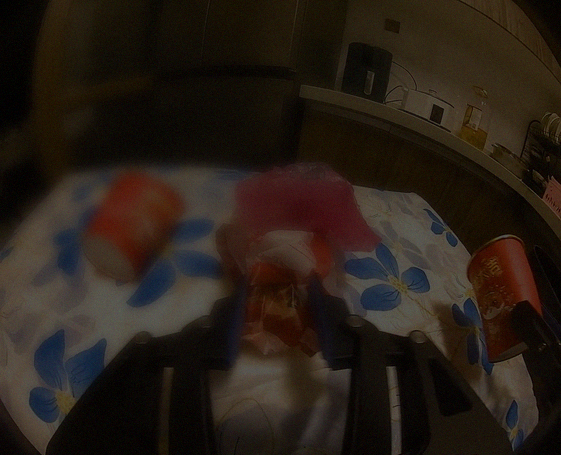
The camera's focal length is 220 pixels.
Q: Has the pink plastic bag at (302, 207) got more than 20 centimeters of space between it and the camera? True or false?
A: false
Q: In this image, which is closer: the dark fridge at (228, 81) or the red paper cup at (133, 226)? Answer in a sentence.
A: Comparing the dark fridge at (228, 81) with the red paper cup at (133, 226), the nearer to the camera is the red paper cup.
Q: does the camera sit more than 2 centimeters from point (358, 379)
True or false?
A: true
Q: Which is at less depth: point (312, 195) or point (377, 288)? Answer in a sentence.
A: Looking at point (312, 195) and point (377, 288), what sits nearer the lens is point (312, 195).
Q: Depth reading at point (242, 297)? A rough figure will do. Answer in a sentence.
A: In this image, the depth of point (242, 297) is roughly 9 centimeters.
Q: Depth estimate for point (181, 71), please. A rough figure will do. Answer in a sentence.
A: Point (181, 71) sits 65 centimeters from the camera.
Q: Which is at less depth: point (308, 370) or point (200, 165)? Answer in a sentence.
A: Of point (308, 370) and point (200, 165), the lower depth value goes to point (308, 370).
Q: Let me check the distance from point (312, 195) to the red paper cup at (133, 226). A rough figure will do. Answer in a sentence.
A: The actual distance between point (312, 195) and the red paper cup at (133, 226) is close to 13 centimeters.
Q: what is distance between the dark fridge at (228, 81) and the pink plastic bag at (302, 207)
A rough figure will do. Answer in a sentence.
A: The distance of the dark fridge at (228, 81) from the pink plastic bag at (302, 207) is about 71 centimeters.
